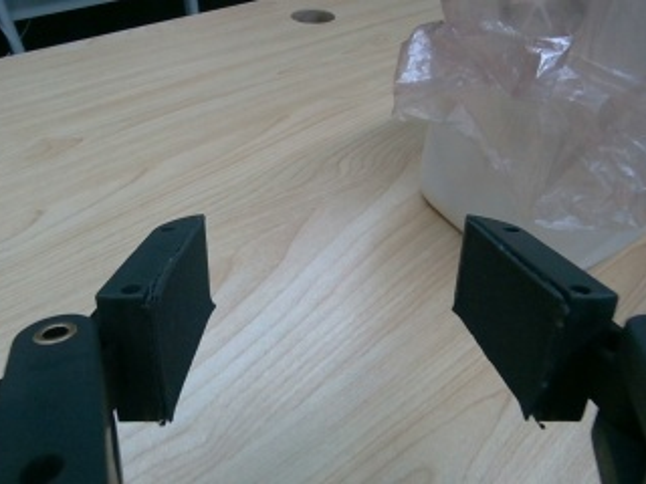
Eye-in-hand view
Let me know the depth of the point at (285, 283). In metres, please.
0.213 m or so.

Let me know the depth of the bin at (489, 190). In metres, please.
0.214 m or so.

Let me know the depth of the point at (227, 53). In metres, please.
0.407 m or so.

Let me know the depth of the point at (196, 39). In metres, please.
0.431 m or so.

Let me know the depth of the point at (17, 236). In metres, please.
0.224 m or so.

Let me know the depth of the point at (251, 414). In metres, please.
0.166 m or so.

